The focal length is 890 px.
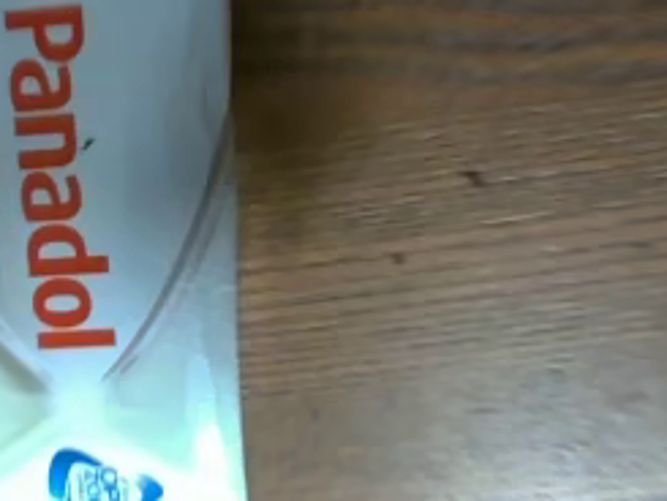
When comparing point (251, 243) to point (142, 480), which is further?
point (251, 243)

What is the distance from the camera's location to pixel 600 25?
6.14 inches

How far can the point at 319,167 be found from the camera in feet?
0.51

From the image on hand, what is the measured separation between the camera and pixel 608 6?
155mm

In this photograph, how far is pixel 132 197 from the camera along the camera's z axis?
120mm

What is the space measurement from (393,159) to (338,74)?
0.02 meters

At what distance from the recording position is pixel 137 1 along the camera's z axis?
118 millimetres

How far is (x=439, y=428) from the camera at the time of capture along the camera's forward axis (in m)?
0.17

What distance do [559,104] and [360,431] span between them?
65 millimetres

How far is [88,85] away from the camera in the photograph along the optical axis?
0.12 metres

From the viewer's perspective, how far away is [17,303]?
121 millimetres

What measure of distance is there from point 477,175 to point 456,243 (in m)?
0.01

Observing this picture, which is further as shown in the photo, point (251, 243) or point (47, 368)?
point (251, 243)

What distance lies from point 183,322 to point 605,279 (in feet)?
0.26

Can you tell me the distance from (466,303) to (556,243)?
18mm

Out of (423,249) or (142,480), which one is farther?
(423,249)

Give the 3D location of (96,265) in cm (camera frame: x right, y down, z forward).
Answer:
(-3.3, 0.2, 12.1)

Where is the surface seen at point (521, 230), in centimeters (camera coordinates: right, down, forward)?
(3.1, -0.3, 16.1)

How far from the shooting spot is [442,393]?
6.49 inches

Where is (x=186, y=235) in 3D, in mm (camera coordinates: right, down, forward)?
(-21, -2, 123)

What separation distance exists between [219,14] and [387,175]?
4.7cm
